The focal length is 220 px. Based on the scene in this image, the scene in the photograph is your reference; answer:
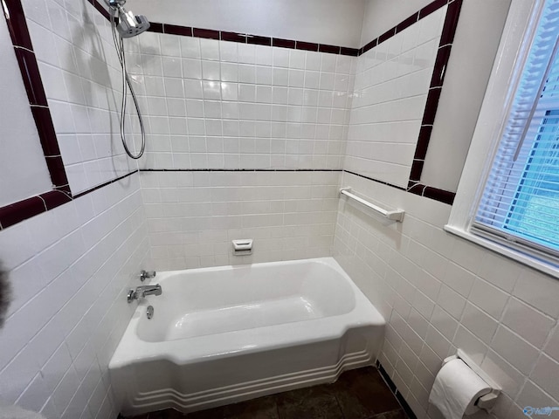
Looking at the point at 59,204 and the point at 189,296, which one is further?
the point at 189,296

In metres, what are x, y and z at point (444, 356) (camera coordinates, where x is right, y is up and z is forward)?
(0.69, -0.62, 0.92)

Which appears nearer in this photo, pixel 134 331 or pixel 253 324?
pixel 134 331

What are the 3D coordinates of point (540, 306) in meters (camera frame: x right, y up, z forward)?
(0.72, -0.27, 0.61)

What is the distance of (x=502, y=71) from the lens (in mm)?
695

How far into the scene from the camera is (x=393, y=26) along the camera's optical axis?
113 cm

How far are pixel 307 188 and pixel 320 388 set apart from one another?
1.23m

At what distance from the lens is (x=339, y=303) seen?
1.55 meters

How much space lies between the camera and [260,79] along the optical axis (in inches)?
53.3

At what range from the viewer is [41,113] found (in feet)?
2.08

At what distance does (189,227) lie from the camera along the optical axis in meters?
1.56

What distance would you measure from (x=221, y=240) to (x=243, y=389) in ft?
2.95

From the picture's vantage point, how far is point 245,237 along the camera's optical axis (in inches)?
65.7

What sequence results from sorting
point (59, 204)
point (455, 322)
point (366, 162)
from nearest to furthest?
point (59, 204) < point (455, 322) < point (366, 162)

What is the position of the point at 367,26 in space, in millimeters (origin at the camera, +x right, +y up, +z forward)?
(542, 1130, 1352)

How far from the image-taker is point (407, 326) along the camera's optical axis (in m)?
1.11

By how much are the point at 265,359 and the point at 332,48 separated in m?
1.85

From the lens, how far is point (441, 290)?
917mm

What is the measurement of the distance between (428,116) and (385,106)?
31cm

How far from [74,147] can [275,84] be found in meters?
1.09

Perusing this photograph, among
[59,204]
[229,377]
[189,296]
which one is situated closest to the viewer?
[59,204]

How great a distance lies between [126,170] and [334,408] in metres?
1.68

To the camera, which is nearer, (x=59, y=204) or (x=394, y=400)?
(x=59, y=204)
